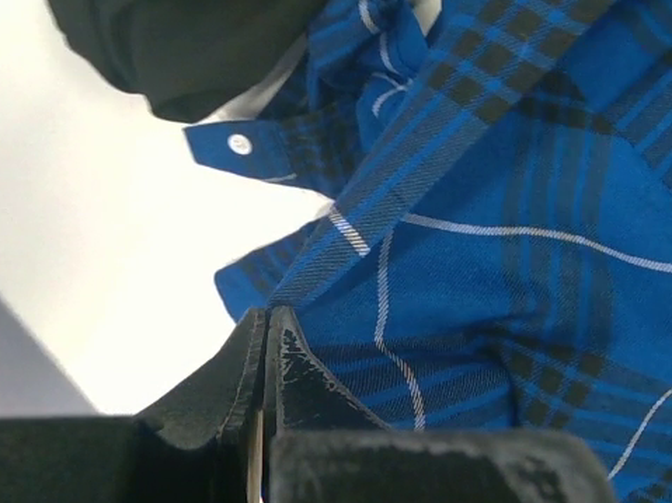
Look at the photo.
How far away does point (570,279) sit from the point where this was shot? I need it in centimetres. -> About 18.1 centimetres.
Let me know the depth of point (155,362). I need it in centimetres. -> Close to 33.1 centimetres.
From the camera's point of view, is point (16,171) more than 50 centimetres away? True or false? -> false
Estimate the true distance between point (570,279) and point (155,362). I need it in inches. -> Around 9.7 inches, point to point.
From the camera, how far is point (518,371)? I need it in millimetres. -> I'd estimate 176 millimetres.
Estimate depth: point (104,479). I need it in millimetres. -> Point (104,479) sits about 31 millimetres away.
